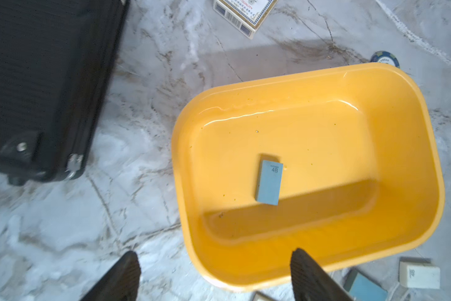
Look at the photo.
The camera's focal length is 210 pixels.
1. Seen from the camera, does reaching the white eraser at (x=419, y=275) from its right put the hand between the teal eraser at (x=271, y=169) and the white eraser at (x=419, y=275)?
no
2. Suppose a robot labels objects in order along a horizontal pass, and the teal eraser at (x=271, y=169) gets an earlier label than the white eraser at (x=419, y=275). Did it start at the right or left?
left
